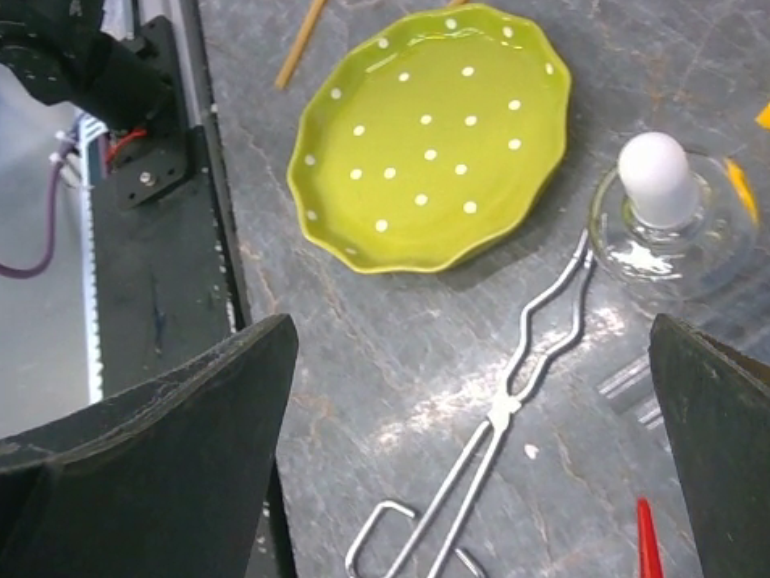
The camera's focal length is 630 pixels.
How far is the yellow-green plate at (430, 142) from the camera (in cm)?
39.4
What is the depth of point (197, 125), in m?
0.514
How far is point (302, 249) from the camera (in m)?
0.430
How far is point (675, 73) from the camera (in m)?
0.376
